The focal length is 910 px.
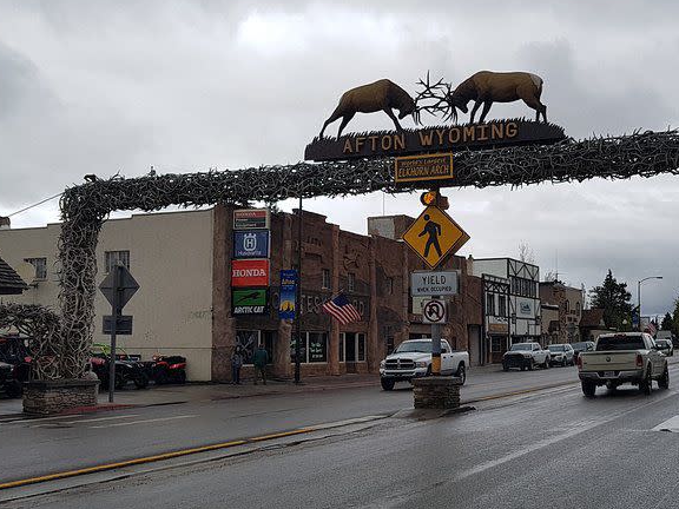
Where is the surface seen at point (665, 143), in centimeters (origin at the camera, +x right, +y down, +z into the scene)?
(702, -240, 1905)

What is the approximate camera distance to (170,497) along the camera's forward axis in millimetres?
9648

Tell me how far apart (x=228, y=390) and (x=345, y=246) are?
14.8 m

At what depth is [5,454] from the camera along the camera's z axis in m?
14.3

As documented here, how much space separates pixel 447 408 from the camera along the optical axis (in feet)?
66.0

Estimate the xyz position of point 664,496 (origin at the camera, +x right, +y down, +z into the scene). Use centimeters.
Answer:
(330, 247, 902)

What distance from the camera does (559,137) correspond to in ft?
66.1

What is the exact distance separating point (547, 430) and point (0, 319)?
45.2 ft

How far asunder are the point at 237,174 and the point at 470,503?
16046mm

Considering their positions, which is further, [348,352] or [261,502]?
[348,352]

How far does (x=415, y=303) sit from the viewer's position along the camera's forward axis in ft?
182

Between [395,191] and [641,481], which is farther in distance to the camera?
[395,191]

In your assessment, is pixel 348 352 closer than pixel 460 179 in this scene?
No

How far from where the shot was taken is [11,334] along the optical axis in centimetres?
4051

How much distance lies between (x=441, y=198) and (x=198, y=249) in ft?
66.7

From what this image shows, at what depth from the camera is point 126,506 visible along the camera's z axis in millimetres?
9263

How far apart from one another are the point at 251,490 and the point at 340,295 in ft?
109

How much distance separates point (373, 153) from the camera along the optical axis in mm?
22276

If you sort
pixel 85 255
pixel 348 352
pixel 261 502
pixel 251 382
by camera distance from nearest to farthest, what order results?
pixel 261 502
pixel 85 255
pixel 251 382
pixel 348 352

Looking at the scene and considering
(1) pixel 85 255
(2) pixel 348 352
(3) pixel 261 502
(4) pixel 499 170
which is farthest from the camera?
(2) pixel 348 352

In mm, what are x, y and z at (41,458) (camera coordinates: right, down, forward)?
(-4236, 2926, 13441)

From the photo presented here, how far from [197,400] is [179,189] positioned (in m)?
7.77

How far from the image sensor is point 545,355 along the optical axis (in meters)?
55.2
